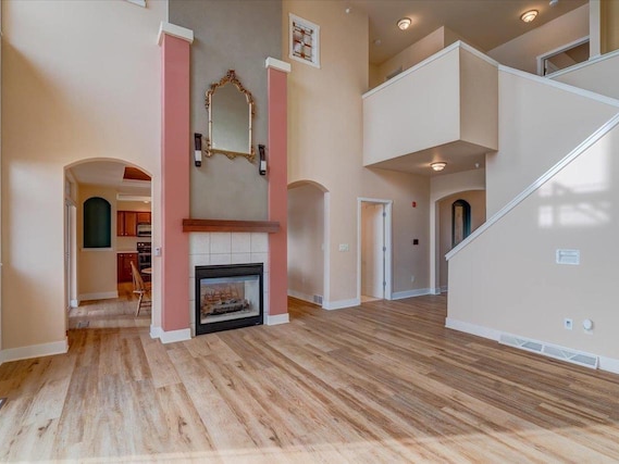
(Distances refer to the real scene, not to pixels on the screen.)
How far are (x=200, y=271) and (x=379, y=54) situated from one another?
6.84m

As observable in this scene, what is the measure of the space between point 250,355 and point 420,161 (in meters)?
4.42

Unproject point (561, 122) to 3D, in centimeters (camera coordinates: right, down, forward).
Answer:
(352, -154, 457)

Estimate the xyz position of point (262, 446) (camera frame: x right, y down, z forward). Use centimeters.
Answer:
(-31, 139, 204)

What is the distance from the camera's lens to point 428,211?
24.2 ft

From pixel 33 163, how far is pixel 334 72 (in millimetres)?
4870

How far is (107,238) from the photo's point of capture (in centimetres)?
673

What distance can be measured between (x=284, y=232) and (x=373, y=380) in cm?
266

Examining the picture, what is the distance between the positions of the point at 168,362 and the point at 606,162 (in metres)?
4.96

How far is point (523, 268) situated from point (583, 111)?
241cm

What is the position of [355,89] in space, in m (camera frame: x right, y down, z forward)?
(0.88, -2.78, 6.20)

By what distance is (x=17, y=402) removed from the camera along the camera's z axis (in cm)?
248

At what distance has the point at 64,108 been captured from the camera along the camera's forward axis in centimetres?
360

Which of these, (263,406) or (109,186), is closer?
(263,406)

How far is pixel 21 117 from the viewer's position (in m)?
3.38

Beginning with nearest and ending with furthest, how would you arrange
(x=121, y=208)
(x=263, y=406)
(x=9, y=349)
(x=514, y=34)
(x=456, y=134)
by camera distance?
(x=263, y=406) < (x=9, y=349) < (x=456, y=134) < (x=514, y=34) < (x=121, y=208)

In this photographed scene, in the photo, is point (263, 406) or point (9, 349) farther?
point (9, 349)

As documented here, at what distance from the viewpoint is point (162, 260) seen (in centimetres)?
398

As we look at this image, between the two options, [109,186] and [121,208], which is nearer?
[109,186]

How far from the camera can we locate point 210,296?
449 centimetres

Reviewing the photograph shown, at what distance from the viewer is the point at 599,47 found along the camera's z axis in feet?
17.1

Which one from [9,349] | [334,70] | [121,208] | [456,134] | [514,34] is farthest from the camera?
[121,208]

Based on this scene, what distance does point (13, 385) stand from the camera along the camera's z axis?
2.77m
